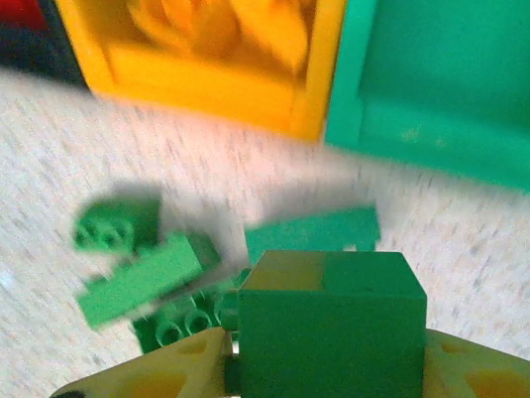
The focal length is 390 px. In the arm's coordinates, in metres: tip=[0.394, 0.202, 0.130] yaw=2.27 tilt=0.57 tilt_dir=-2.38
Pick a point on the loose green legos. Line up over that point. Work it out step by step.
Loose green legos: at (138, 287)
Spot straight below the gripper: (323, 350)
Error right in the picture ~ -0.094 m
Error up in the picture ~ 0.007 m
Picture right, in the arm's axes = (cos(yaw), sin(yaw)) = (cos(2.27), sin(2.27)) = (-0.644, 0.765)
Picture up, in the arm's axes = (-sin(yaw), cos(yaw)) = (-0.765, -0.644)
Move = error right * picture right + error up * picture up = -0.094 * (-0.644, 0.765) + 0.007 * (-0.765, -0.644) = (0.055, -0.076) m
Target = tip + move = (0.394, 0.202) + (0.055, -0.076) = (0.449, 0.126) m
Length of the move = sqrt(0.055**2 + (-0.076)**2) = 0.094 m
Lined up before moving (within 0.02 m)? 0.094 >= 0.02, so no
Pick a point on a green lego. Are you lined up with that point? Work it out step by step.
Green lego: at (332, 322)
Spot straight below the gripper: (323, 350)
Error right in the picture ~ 0.002 m
Error up in the picture ~ 0.010 m
Picture right, in the arm's axes = (cos(yaw), sin(yaw)) = (cos(2.27), sin(2.27)) = (-0.644, 0.765)
Picture up, in the arm's axes = (-sin(yaw), cos(yaw)) = (-0.765, -0.644)
Move = error right * picture right + error up * picture up = 0.002 * (-0.644, 0.765) + 0.010 * (-0.765, -0.644) = (-0.009, -0.005) m
Target = tip + move = (0.394, 0.202) + (-0.009, -0.005) = (0.385, 0.197) m
Length of the move = sqrt((-0.009)**2 + (-0.005)**2) = 0.010 m
Lined up (within 0.02 m)? 0.010 < 0.02, so yes
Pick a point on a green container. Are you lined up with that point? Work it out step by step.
Green container: at (484, 64)
Spot straight below the gripper: (323, 350)
Error right in the picture ~ 0.086 m
Error up in the picture ~ 0.124 m
Picture right, in the arm's axes = (cos(yaw), sin(yaw)) = (cos(2.27), sin(2.27)) = (-0.644, 0.765)
Picture up, in the arm's axes = (-sin(yaw), cos(yaw)) = (-0.765, -0.644)
Move = error right * picture right + error up * picture up = 0.086 * (-0.644, 0.765) + 0.124 * (-0.765, -0.644) = (-0.150, -0.014) m
Target = tip + move = (0.394, 0.202) + (-0.150, -0.014) = (0.244, 0.188) m
Length of the move = sqrt((-0.150)**2 + (-0.014)**2) = 0.151 m
Lined up (within 0.02 m)? 0.151 >= 0.02, so no
